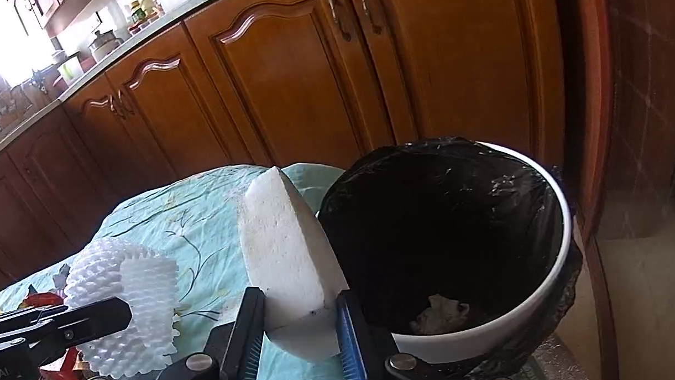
In this picture, how far from the camera is the white foam block at column 291, row 260?
=> 0.12m.
For my lab report, what is the width of the white foam block at column 291, row 260?
=> 0.03m.
